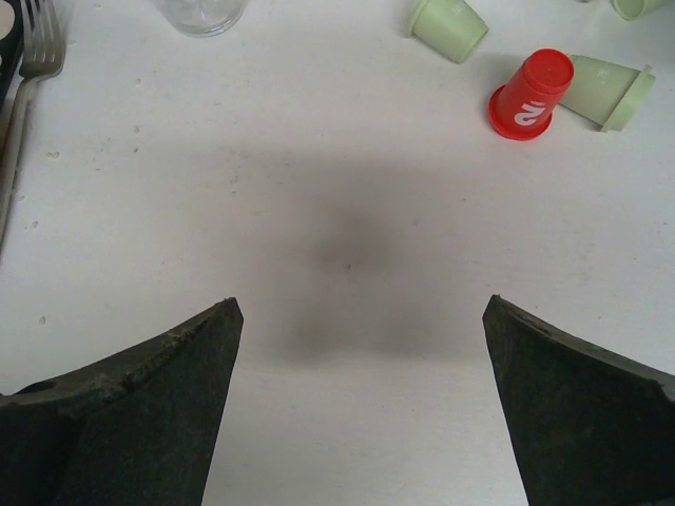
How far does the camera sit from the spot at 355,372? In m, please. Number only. 0.213
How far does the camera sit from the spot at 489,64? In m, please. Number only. 0.254
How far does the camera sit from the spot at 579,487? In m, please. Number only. 0.083
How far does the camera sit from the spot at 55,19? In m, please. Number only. 0.269
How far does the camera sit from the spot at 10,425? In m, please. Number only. 0.049
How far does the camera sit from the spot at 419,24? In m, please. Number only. 0.240
